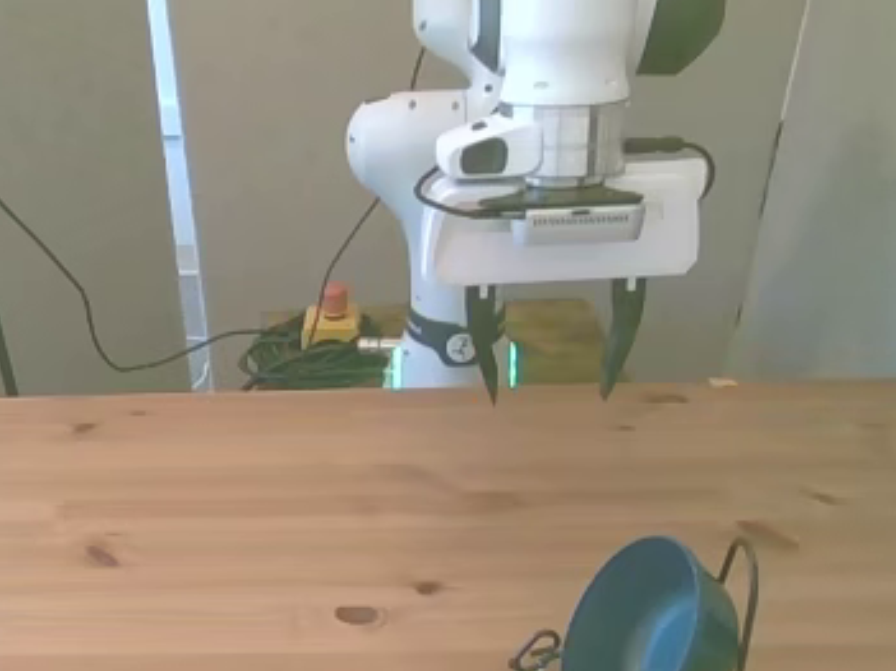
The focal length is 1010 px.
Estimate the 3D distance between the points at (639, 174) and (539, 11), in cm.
13.4
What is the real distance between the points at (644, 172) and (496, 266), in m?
0.117
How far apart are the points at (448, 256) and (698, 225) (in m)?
0.175
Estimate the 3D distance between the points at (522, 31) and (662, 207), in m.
0.159
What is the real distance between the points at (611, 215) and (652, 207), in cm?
2.8
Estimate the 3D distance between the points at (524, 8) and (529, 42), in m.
0.020
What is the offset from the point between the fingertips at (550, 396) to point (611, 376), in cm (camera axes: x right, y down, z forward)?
4.2, -1.4, -2.1
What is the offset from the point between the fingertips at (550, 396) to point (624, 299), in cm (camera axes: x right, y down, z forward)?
4.3, -6.8, -4.9
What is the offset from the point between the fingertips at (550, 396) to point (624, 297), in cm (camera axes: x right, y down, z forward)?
4.2, -7.0, -4.9
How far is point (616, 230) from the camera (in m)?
0.709
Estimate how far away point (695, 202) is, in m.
0.699
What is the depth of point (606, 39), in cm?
63.1
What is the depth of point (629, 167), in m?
0.702
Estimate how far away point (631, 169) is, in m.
0.703
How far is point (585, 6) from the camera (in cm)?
62.0
